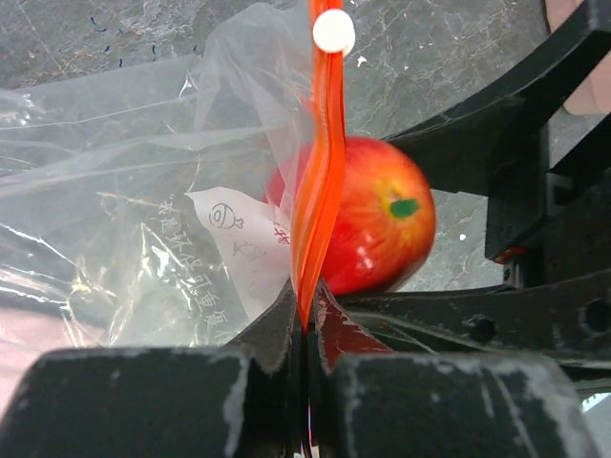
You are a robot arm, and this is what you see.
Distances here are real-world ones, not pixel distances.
point column 106, row 204 → point column 227, row 180 length: 3.8 inches
point column 180, row 300/point column 521, row 351 farther from lens: point column 180, row 300
distance from point column 180, row 300 to point column 395, row 299: 9.0 inches
point column 106, row 204 depth value: 11.7 inches
point column 67, row 173 depth from viewpoint: 11.3 inches
point column 227, row 180 depth value: 12.4 inches
